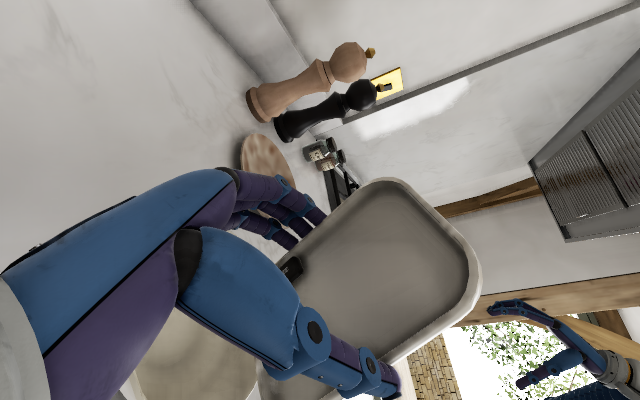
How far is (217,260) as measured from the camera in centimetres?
8.0

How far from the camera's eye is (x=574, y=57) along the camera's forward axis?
0.68 metres

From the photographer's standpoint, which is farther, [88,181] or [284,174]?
[284,174]

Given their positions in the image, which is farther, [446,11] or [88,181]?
[446,11]

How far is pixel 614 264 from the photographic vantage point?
6.082ft

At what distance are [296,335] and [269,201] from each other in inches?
4.19

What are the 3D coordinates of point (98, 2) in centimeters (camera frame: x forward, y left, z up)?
(24.9, 21.4, 19.1)

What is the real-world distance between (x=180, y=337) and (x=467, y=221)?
2.49 meters

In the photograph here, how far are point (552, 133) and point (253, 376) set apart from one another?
1492mm

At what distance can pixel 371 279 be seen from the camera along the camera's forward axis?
0.18 meters

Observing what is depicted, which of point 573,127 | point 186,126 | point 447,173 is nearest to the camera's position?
point 186,126

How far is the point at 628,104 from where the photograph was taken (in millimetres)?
782

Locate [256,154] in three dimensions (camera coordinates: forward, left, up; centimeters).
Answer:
(43.6, 10.7, 7.7)

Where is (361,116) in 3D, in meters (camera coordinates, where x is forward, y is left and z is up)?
(0.763, -0.123, 0.247)

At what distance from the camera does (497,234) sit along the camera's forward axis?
2.16m

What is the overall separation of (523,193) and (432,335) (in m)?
2.49

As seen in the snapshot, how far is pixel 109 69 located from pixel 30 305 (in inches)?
10.88

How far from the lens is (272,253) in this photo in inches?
15.98

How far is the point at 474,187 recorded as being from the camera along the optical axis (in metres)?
1.89

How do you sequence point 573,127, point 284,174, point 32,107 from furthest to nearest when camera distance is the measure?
point 573,127, point 284,174, point 32,107

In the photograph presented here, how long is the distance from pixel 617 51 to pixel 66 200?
3.832 ft

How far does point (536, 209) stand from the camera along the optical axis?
209.9cm

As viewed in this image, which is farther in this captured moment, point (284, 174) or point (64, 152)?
point (284, 174)
